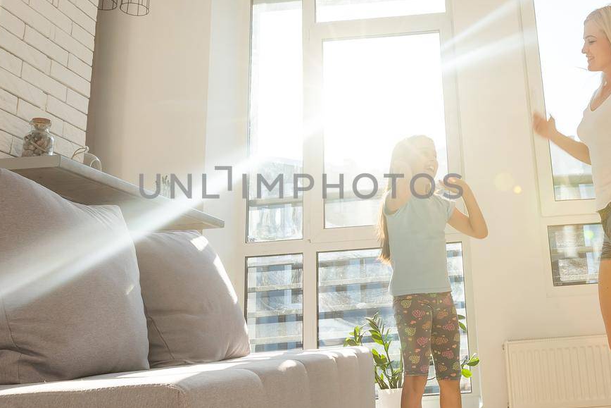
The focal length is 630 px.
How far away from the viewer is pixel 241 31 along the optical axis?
407 centimetres

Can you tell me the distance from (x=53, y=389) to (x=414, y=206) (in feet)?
5.84

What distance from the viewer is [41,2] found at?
7.99 ft

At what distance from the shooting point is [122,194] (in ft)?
8.54

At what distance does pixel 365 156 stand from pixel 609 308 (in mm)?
1849

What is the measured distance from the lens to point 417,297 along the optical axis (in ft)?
7.76

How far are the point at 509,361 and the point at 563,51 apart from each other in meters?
1.76

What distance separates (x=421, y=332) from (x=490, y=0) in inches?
81.2

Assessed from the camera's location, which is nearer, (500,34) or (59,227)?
(59,227)

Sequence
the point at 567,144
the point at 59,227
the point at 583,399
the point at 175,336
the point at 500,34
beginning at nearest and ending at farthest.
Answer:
1. the point at 59,227
2. the point at 175,336
3. the point at 567,144
4. the point at 583,399
5. the point at 500,34

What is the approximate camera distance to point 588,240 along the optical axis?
3.22 m

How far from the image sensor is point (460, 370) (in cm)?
251

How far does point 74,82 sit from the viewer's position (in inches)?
105

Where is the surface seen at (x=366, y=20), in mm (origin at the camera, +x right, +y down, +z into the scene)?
(386, -1165, 3940)

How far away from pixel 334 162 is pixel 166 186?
3.37 ft

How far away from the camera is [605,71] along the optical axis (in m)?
2.25

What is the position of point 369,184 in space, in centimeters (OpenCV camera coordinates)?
(38, -12, 373)

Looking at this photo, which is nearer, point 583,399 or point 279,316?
point 583,399

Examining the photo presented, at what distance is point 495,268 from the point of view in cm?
316

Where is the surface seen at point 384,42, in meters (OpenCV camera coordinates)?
(0.50, -1.02, 3.92)

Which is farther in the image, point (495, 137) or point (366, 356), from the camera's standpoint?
point (495, 137)

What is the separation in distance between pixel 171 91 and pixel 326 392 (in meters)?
2.29

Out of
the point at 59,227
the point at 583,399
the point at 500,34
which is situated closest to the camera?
the point at 59,227
